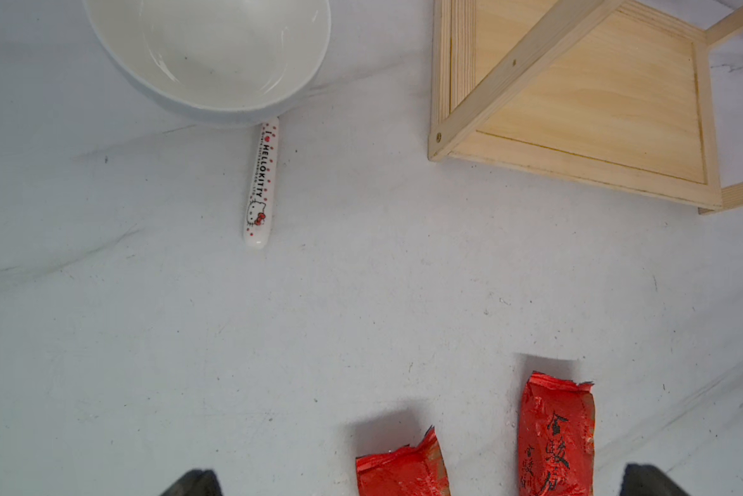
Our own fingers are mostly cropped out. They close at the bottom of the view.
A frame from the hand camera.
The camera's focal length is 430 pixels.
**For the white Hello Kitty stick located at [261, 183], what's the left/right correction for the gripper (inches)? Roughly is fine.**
Best guess: 4 inches left.

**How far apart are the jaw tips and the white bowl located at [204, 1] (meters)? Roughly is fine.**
0.29 meters.

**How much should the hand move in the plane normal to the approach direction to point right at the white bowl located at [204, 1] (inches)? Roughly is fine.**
It's 5 inches left and 4 inches up in the gripper's frame.

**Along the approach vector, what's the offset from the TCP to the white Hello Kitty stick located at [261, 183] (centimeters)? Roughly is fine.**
Close to 19 centimeters.

